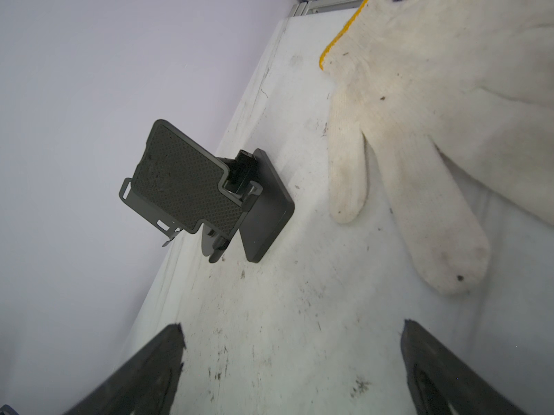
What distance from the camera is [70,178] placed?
1.380 ft

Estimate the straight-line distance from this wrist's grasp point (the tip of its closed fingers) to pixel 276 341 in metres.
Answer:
0.093

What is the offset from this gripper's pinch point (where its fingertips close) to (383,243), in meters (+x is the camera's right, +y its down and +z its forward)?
(0.056, -0.029, 0.033)

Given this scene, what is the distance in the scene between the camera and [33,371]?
617 mm

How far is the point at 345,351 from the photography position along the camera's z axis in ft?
0.426

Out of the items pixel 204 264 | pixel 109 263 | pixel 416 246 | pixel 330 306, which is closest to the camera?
pixel 416 246

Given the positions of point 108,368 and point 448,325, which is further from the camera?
point 108,368

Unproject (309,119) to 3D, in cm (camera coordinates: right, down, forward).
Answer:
(3.2, -8.0, 22.2)

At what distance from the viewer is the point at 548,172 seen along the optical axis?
0.080 m

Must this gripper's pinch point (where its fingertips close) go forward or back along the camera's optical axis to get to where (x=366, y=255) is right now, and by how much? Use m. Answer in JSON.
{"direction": "forward", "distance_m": 0.039}

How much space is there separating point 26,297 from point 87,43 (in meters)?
0.488

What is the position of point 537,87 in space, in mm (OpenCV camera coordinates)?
(105, -45, 87)

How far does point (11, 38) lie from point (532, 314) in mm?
549

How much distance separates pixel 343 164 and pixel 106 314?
0.692 meters

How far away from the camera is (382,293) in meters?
0.122

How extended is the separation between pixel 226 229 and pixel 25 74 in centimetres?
38.4

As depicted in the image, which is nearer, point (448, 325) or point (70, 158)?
point (448, 325)

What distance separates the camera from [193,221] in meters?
0.205

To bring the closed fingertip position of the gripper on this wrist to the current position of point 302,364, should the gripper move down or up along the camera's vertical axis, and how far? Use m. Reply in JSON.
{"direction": "down", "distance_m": 0.046}

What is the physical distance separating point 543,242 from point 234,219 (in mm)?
175

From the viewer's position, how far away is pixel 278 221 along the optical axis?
0.673ft

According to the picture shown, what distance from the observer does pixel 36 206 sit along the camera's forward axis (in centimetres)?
42.6

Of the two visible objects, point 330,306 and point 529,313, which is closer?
point 529,313

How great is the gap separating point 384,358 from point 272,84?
0.308m

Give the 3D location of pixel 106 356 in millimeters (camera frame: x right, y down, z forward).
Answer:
(-463, 380, 676)

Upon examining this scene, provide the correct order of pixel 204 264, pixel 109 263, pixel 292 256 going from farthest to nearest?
1. pixel 109 263
2. pixel 204 264
3. pixel 292 256

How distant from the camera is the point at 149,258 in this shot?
21.95 inches
